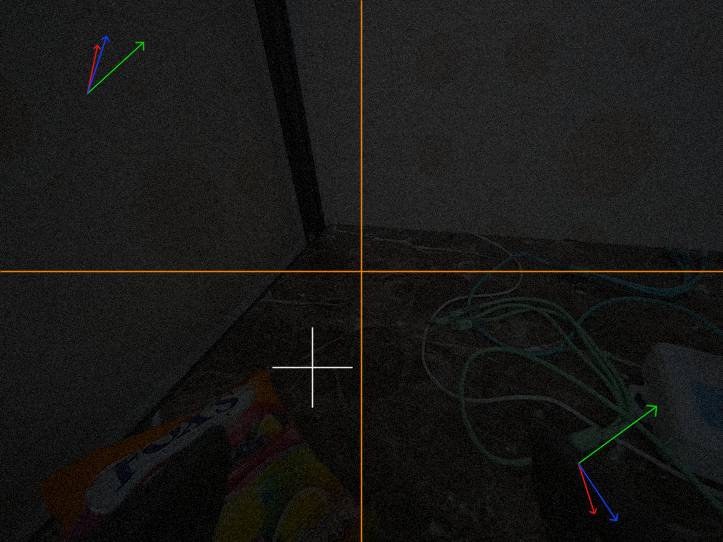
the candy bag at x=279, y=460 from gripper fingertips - 116 mm.
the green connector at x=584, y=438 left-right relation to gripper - Right.
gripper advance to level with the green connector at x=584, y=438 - 63 mm.
